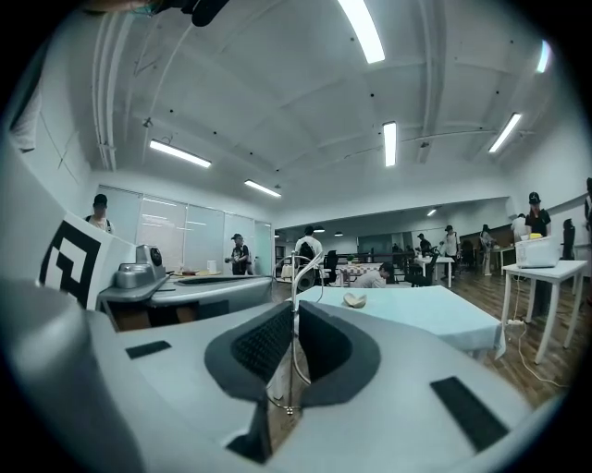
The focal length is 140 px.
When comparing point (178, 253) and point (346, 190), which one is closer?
point (178, 253)

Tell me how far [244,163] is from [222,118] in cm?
141.0

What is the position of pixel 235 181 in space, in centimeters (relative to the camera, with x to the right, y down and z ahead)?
(-191.7, -167.3, 405.3)

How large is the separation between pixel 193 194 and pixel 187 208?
42.4cm

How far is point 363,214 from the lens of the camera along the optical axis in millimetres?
3643

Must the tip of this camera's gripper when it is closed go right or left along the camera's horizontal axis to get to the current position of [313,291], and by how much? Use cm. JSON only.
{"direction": "right", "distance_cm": 16.1}

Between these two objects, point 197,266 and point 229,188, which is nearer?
point 197,266

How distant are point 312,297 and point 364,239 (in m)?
5.38

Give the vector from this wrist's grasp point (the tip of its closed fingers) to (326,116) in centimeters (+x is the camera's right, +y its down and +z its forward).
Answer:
(59.8, -230.6, 206.4)

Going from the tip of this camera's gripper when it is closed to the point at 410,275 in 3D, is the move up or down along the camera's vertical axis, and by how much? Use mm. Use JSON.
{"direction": "down", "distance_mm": 827}

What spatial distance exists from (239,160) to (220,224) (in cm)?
179.2

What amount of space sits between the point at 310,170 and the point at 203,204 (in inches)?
120.83

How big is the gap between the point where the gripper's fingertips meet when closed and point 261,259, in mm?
5306

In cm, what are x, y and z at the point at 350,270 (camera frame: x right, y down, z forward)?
(112.0, 74.6, 273.6)

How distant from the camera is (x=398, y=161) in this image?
305.8 cm

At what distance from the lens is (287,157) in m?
3.42

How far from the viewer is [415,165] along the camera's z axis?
2853 millimetres

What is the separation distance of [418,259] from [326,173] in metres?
3.65

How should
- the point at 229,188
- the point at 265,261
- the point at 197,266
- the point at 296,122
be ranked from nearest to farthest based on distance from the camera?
the point at 296,122 → the point at 197,266 → the point at 229,188 → the point at 265,261

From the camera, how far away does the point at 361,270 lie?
8.562 ft

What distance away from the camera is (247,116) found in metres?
2.10

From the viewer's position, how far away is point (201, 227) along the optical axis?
10.224 ft

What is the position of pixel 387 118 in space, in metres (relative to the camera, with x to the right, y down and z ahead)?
(1.764, -2.247, 1.946)

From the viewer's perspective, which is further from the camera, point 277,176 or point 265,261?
point 265,261

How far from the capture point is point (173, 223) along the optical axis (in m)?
2.57

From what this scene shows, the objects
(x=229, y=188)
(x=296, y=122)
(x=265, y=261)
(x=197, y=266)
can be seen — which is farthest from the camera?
(x=265, y=261)

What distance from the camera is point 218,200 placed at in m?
3.60
